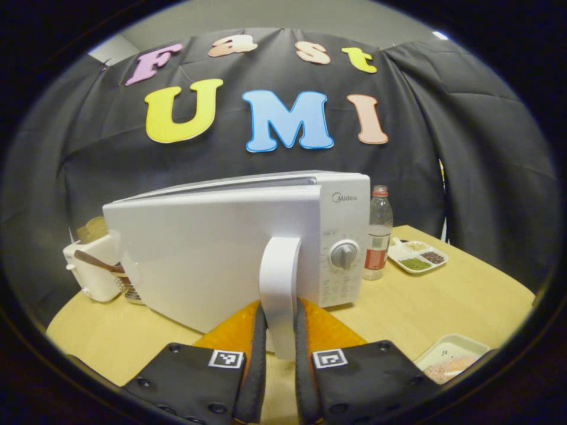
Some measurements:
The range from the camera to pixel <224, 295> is 16 cm.
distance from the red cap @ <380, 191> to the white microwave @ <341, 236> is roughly 16 cm
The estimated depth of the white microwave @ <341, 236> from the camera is 25 cm.
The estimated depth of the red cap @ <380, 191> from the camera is 33 cm.
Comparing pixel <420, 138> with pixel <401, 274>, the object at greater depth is pixel <420, 138>.
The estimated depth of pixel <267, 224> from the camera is 13 cm.
